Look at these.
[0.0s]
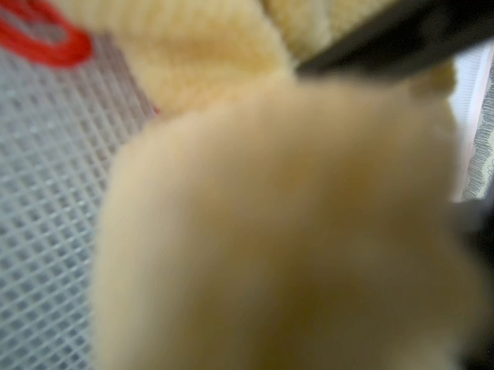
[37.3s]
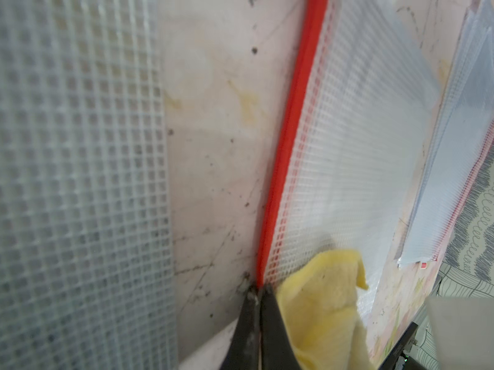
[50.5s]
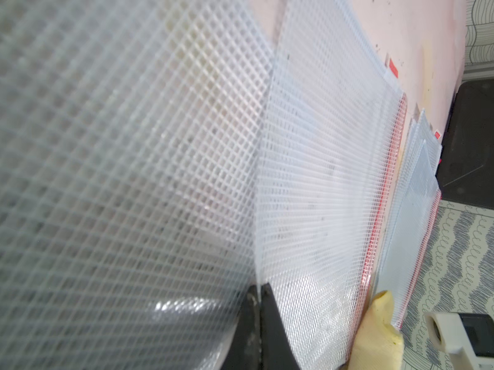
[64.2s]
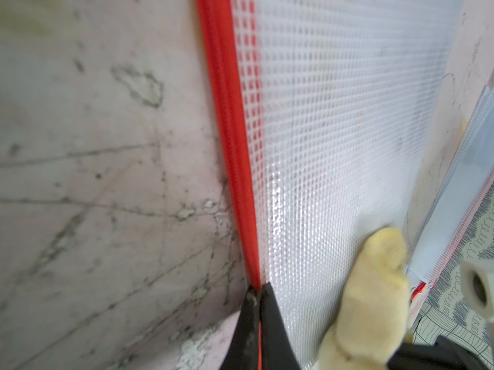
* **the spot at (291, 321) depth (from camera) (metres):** 0.123
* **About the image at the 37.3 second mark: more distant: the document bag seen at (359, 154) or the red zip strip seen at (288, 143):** document bag
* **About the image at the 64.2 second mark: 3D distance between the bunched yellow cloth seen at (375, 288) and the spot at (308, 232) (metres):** 0.074
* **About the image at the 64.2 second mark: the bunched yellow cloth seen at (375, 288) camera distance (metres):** 0.132
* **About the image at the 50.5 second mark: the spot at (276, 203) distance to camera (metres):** 0.092
